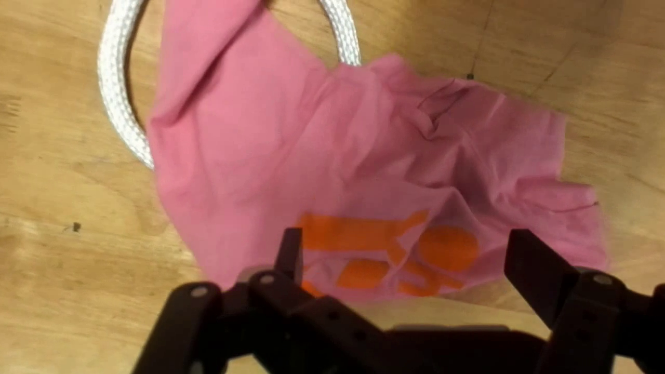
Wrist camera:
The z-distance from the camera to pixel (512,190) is 25 centimeters.
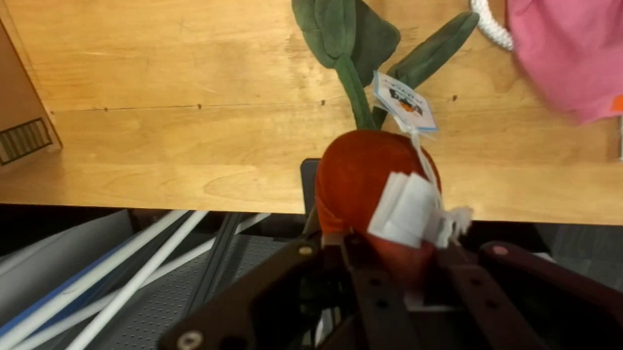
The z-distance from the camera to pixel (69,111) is 49 centimeters.
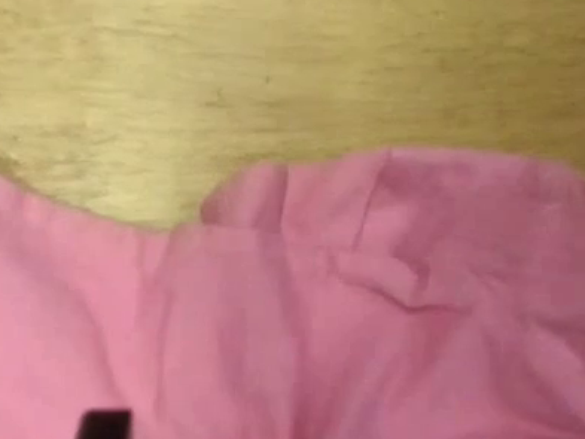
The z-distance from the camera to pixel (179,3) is 34 centimeters.
